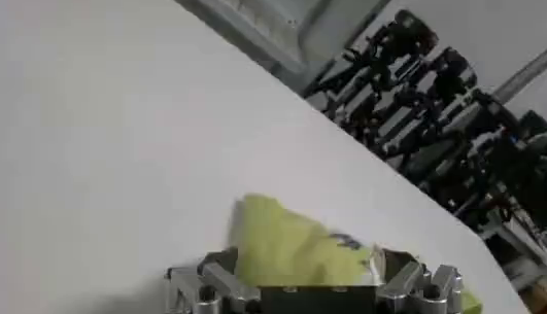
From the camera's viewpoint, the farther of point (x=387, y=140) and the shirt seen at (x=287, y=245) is point (x=387, y=140).
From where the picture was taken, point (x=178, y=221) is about 22.6cm away.
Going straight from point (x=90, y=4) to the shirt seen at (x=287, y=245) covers 29.9cm.
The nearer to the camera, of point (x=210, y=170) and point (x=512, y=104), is point (x=210, y=170).
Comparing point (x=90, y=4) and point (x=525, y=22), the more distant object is point (x=525, y=22).
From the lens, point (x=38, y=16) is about 27.9cm away.
